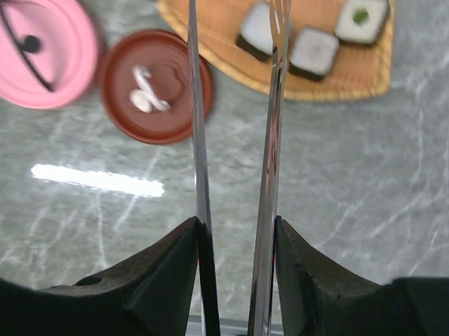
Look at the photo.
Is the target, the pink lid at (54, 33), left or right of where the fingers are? Left.
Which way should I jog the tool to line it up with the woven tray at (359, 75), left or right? Right.
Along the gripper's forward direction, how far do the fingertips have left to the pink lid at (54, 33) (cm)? Around 22.1 cm.
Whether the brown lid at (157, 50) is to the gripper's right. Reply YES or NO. NO.
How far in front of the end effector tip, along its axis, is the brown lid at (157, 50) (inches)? Around 8.7 in.
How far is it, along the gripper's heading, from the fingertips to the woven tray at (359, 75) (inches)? Around 8.2 in.
